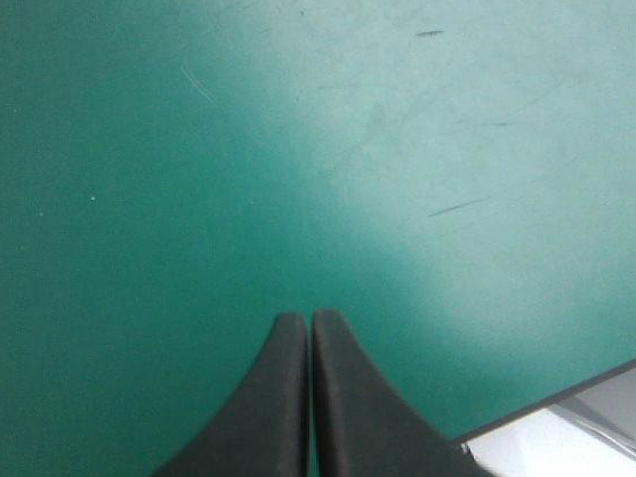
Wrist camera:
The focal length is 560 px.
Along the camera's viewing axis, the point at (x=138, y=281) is 21 cm out.
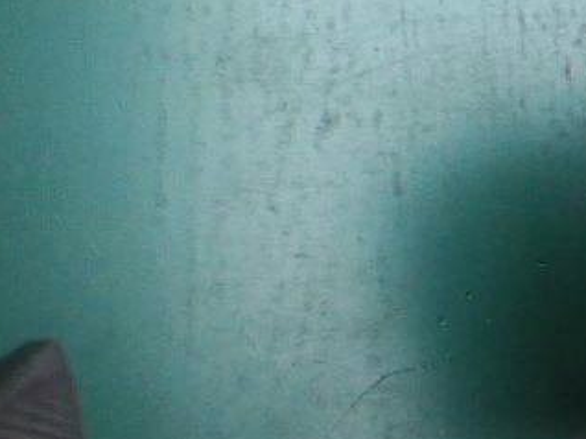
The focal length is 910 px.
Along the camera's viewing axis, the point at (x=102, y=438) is 29 cm out.
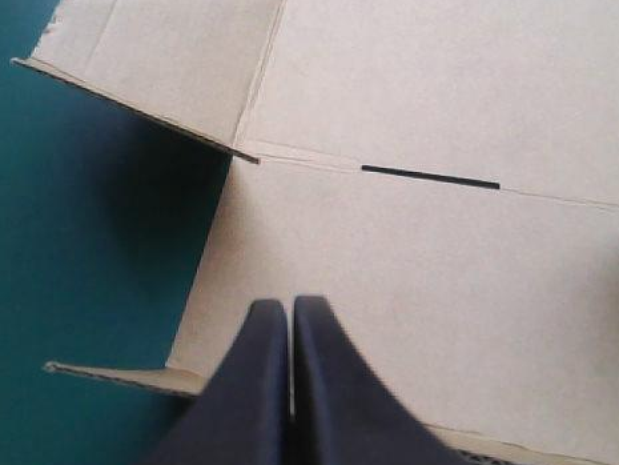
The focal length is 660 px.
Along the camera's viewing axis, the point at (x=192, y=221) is 28 cm out.
